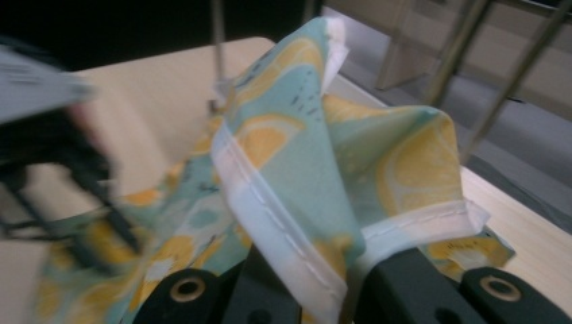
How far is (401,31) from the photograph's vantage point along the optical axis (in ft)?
4.667

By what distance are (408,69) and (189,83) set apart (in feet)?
4.777

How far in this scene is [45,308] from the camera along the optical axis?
0.812 feet

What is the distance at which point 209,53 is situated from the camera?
0.680m

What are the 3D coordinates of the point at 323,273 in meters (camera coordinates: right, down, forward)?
(0.008, 0.023, 0.060)

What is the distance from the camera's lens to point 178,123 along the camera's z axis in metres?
0.487

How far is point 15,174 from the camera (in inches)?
7.42

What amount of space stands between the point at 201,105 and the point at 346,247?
50.9 cm

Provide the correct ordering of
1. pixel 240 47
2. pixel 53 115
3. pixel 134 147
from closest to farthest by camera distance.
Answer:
pixel 53 115, pixel 134 147, pixel 240 47

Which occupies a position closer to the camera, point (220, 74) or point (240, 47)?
point (220, 74)

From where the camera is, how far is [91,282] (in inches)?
9.81

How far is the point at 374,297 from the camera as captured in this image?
0.203 ft

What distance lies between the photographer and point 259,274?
6.1cm

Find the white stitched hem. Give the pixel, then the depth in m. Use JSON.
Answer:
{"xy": [283, 223], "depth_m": 0.064}

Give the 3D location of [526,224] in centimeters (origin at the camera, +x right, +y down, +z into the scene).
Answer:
(33.4, 8.7, 40.3)

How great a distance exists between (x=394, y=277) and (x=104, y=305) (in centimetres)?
26.7

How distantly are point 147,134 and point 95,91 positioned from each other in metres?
0.171

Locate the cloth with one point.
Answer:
(317,155)

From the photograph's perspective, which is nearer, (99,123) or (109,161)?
(109,161)
